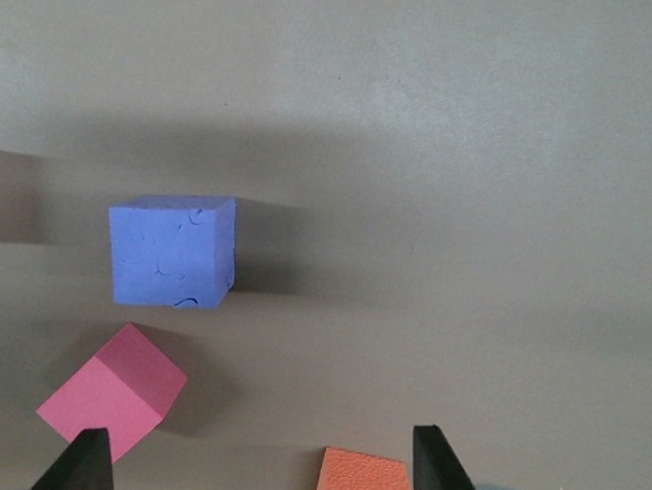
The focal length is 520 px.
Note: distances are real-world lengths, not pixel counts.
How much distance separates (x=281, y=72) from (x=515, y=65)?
0.480ft

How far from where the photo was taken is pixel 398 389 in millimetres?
374

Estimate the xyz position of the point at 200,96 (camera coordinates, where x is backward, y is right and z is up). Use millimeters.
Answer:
(-330, -82, 96)

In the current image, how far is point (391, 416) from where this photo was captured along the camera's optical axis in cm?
37.8

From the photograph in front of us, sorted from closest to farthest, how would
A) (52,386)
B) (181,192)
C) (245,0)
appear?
1. (245,0)
2. (181,192)
3. (52,386)

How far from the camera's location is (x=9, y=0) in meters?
0.317

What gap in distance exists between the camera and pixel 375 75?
0.328 m

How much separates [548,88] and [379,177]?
0.387 feet

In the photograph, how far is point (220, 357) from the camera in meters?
0.369

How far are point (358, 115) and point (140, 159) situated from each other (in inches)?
5.81

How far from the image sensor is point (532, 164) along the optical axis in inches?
13.36

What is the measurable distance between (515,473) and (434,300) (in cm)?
15.0

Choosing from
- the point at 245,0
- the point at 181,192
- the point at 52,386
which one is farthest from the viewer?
the point at 52,386

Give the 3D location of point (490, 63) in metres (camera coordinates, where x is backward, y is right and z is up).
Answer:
(-0.326, 0.102, 0.113)

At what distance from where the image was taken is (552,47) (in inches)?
12.76

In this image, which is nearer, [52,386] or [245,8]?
[245,8]

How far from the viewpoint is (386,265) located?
1.161 ft

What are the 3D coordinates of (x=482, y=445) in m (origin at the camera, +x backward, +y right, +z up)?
(-0.383, 0.114, -0.147)

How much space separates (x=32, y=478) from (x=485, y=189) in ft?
1.335

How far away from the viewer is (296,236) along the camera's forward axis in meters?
0.350

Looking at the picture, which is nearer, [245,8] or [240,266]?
[245,8]

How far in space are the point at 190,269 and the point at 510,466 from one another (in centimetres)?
27.8
